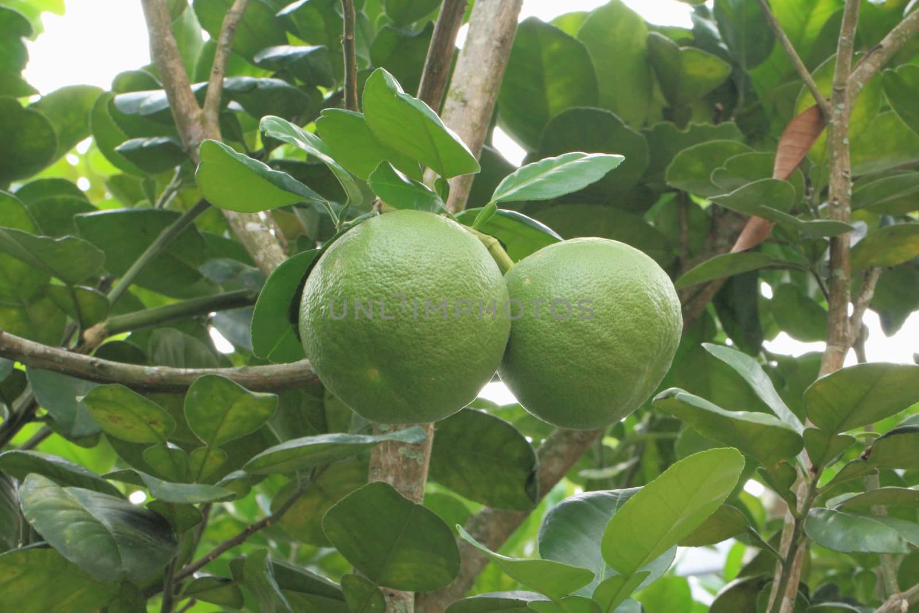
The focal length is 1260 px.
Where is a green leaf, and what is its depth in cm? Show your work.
Location: (324, 450)
Endpoints: (243, 468), (423, 431)
Apparent size = sqrt((423 - 243)**2 + (468 - 431)**2) = 184 px
Real size ~ 12.0 cm
Distance = focal length * real size / apparent size = 1260 * 12.0 / 184 = 82.2 cm
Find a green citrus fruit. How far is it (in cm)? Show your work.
Location: (404, 318)
Endpoints: (381, 421), (430, 213)
Apparent size = sqrt((430 - 381)**2 + (421 - 213)**2) = 214 px
Real size ~ 12.2 cm
Distance = focal length * real size / apparent size = 1260 * 12.2 / 214 = 71.8 cm
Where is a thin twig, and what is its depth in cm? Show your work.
Location: (242, 534)
Endpoints: (176, 580), (313, 477)
Apparent size = sqrt((313 - 176)**2 + (580 - 477)**2) = 171 px
Real size ~ 12.8 cm
Distance = focal length * real size / apparent size = 1260 * 12.8 / 171 = 94.3 cm
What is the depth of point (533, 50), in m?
1.200
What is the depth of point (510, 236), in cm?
86.1
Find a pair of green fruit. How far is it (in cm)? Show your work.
Location: (485, 323)
Endpoints: (300, 312), (678, 336)
Apparent size = sqrt((678 - 300)**2 + (336 - 312)**2) = 379 px
Real size ~ 22.1 cm
Distance = focal length * real size / apparent size = 1260 * 22.1 / 379 = 73.5 cm
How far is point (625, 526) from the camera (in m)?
0.697
